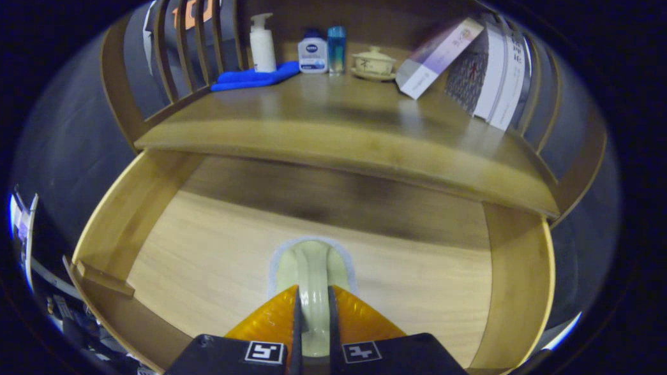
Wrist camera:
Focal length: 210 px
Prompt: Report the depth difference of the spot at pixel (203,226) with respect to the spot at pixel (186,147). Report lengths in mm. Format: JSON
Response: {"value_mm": 56}

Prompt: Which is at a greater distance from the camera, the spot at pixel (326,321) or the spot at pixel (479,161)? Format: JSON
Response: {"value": "spot at pixel (479,161)"}

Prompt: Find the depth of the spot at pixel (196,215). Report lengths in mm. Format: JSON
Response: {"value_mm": 230}

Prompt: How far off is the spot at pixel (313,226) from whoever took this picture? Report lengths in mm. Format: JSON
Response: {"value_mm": 231}

